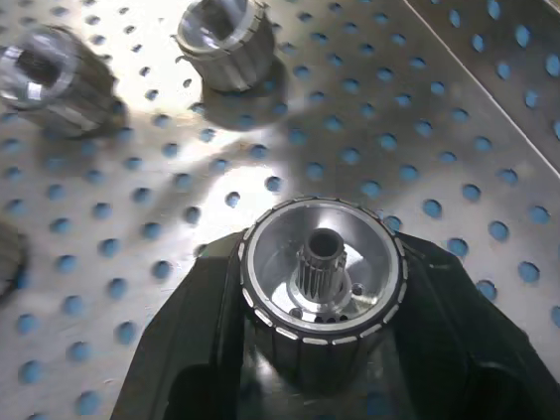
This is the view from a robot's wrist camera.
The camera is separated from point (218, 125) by 6 inches.
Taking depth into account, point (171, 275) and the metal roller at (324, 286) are 2 inches apart.
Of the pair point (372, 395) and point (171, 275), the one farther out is point (171, 275).
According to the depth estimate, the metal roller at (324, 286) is 3 inches from the camera.
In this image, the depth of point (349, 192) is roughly 5 inches.
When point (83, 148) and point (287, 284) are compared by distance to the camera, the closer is point (287, 284).
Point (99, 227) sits 5 inches from the camera.
